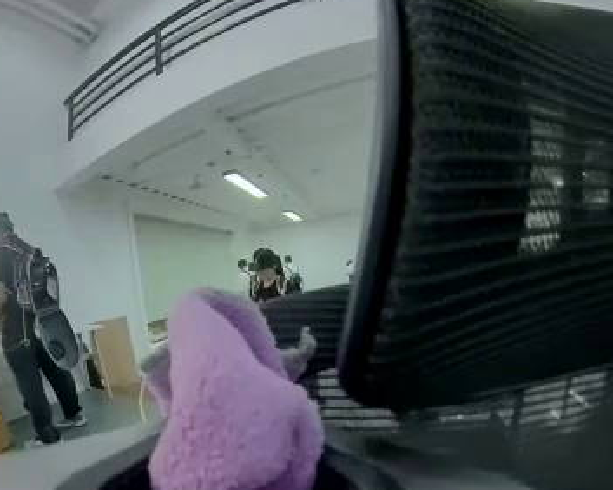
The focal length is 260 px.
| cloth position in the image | (226, 449) |
